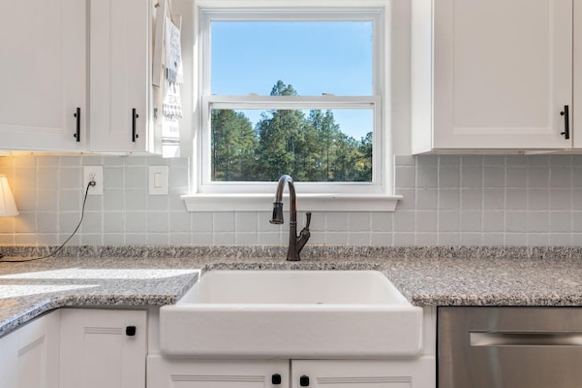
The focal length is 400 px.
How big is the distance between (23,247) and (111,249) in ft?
1.25

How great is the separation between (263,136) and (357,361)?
3.65 ft

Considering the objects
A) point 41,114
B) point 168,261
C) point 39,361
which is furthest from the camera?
point 168,261

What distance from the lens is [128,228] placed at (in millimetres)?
1769

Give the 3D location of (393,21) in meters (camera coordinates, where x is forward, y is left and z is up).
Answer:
(1.78, -0.46, 0.76)

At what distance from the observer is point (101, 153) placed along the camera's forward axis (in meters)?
1.54

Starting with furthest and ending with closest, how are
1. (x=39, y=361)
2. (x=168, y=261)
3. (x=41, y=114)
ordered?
(x=168, y=261) > (x=41, y=114) > (x=39, y=361)

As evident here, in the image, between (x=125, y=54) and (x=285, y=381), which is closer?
(x=285, y=381)

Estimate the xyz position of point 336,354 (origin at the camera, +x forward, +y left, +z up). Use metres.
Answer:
(1.11, -0.13, -0.45)

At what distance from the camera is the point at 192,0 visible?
178 centimetres

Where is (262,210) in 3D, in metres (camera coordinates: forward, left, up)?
(1.78, 0.13, -0.08)

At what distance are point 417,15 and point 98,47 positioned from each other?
1266 millimetres

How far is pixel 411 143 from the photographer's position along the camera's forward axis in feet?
5.84

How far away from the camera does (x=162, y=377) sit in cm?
113

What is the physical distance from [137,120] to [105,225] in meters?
0.57

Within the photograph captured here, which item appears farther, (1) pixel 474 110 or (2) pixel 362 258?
(2) pixel 362 258

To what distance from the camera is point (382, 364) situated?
113cm

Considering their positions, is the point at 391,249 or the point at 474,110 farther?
the point at 391,249

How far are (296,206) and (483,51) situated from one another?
0.92 meters

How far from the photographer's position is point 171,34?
157 cm

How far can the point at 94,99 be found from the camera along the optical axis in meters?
1.46

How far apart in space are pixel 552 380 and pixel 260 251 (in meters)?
1.12

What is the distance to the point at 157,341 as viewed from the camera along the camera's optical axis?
1.15 metres
